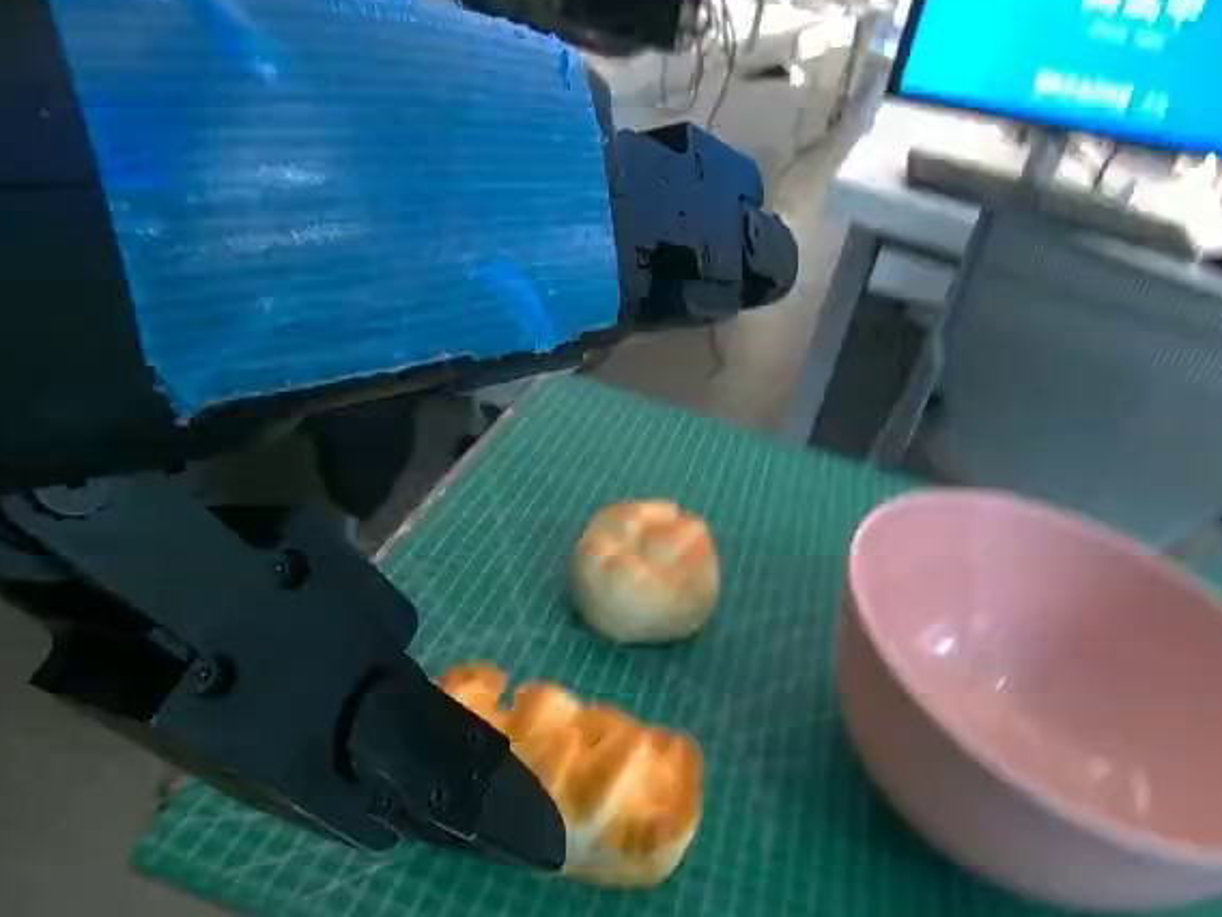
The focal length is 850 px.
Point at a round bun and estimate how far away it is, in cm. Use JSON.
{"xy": [646, 567], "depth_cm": 39.4}
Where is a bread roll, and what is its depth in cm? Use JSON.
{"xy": [622, 778], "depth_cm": 28.3}
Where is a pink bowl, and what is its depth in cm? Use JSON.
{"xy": [1068, 713], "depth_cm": 40.3}
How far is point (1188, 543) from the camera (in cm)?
112.6
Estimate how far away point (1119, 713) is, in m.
0.391
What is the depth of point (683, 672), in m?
0.398
